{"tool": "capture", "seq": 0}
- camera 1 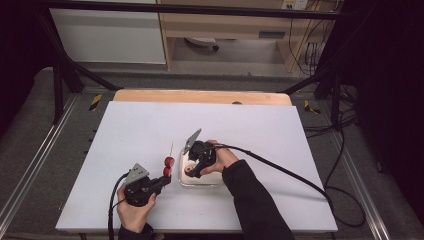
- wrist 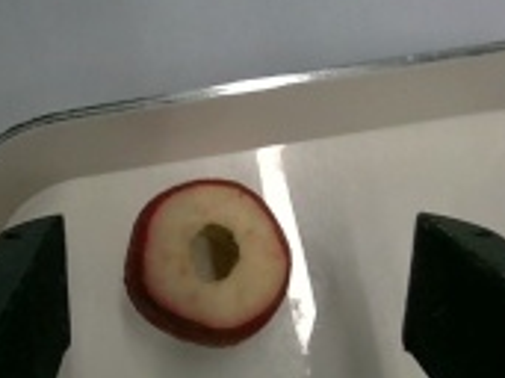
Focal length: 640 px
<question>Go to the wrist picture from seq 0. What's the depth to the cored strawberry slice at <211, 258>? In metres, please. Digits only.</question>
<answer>0.118</answer>
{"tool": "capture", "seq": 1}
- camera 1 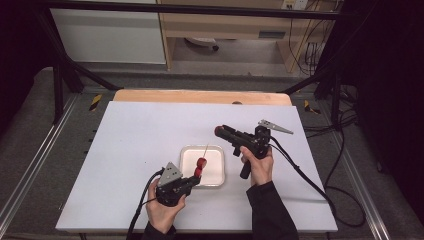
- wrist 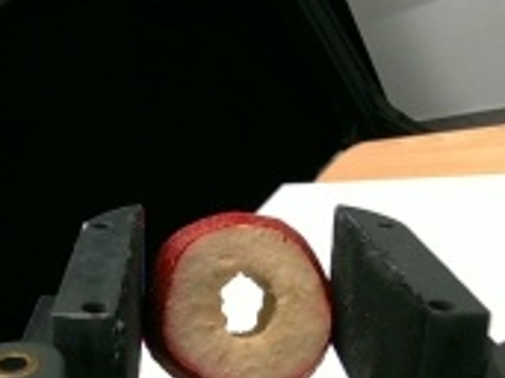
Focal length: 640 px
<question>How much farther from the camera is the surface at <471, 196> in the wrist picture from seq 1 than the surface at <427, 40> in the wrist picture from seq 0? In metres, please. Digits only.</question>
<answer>0.317</answer>
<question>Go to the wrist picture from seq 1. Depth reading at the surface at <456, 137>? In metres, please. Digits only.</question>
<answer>0.600</answer>
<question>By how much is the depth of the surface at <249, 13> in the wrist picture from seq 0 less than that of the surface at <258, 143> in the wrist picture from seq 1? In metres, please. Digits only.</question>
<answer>1.499</answer>
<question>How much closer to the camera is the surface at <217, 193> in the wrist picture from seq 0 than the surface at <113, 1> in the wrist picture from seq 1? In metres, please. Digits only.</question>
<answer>1.319</answer>
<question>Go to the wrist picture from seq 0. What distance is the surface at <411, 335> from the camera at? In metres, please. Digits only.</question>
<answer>0.100</answer>
